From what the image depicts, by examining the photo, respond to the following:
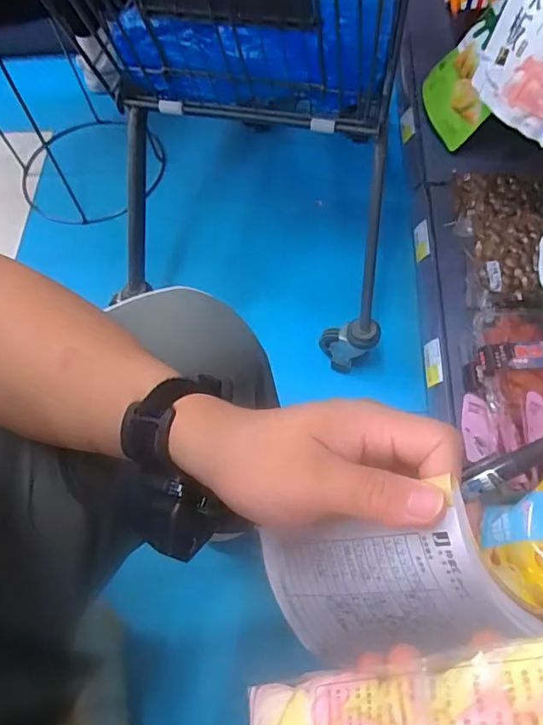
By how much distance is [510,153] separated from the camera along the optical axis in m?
0.971

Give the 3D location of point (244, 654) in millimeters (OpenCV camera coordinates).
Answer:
(-44, 490, 814)

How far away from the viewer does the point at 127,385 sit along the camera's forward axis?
308 millimetres

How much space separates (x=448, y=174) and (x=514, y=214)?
213mm

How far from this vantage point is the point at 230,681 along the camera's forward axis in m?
0.802

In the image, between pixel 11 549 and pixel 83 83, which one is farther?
pixel 83 83

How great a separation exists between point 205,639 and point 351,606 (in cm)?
68.4

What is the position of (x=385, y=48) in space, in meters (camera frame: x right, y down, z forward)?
(0.156, -0.415, 0.707)

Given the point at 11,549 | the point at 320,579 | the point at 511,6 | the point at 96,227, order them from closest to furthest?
1. the point at 320,579
2. the point at 11,549
3. the point at 511,6
4. the point at 96,227

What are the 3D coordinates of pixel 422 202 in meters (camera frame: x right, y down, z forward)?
(0.297, -0.305, 1.001)

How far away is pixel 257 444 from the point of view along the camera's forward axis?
0.248m

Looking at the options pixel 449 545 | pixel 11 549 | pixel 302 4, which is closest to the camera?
pixel 449 545

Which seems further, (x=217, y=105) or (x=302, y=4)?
(x=217, y=105)

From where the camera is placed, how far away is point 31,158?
133.0 centimetres

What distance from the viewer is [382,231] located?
3.656 ft

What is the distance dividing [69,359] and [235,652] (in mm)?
691

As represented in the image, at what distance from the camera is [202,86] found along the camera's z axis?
780mm

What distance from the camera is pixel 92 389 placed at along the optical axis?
0.318m

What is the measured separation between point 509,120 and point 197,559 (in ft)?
2.773

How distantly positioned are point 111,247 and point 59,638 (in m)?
1.034

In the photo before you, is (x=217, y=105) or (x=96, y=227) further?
(x=96, y=227)

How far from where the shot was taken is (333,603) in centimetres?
26.6

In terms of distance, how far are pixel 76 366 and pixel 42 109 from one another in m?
1.442
